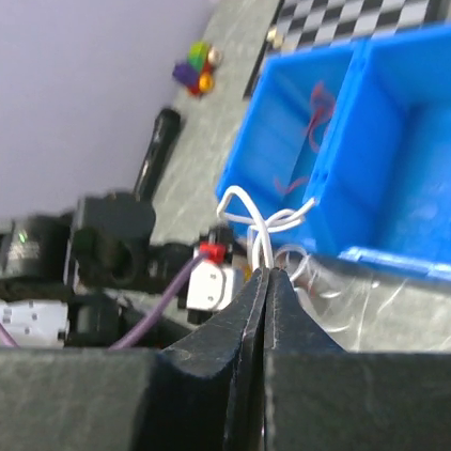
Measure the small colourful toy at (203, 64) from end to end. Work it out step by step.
Real span ≈ 10.1 cm
Opposite edges: (185, 87), (216, 49)
Apparent span = sqrt((216 - 185)^2 + (87 - 49)^2) = 49 px
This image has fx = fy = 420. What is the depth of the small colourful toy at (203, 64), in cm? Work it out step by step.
Distance = focal length * real span / apparent span = 420 * 10.1 / 49 = 86.6 cm
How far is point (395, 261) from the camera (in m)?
0.411
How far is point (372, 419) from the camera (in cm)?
3.0
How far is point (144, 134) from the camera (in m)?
0.913
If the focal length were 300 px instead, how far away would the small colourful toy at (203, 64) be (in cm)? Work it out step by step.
Distance = focal length * real span / apparent span = 300 * 10.1 / 49 = 61.8 cm
